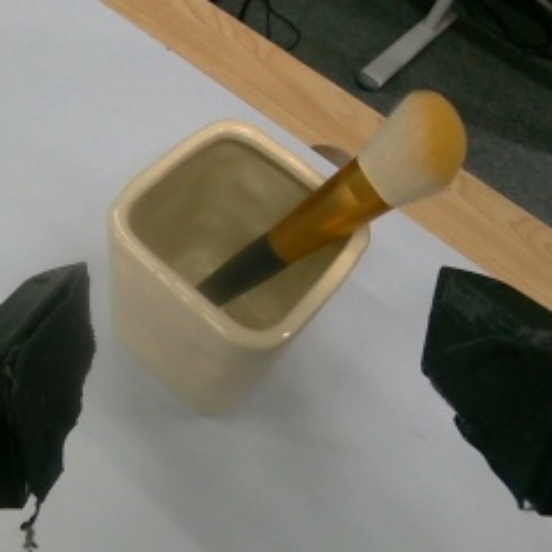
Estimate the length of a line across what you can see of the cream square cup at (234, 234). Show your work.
Physical size ~ 11.9 cm
Edge pixels: (131, 351), (300, 160)
Size in the image = sqrt((300 - 131)**2 + (351 - 160)**2) = 255 px
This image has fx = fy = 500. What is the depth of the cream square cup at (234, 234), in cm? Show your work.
Depth = focal length * physical size / size in the image = 500 * 11.9 / 255 = 23.3 cm
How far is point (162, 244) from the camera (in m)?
0.259
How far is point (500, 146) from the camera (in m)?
1.363
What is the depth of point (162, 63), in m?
0.373
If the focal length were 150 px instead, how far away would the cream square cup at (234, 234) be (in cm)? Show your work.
Depth = focal length * physical size / size in the image = 150 * 11.9 / 255 = 7.0 cm
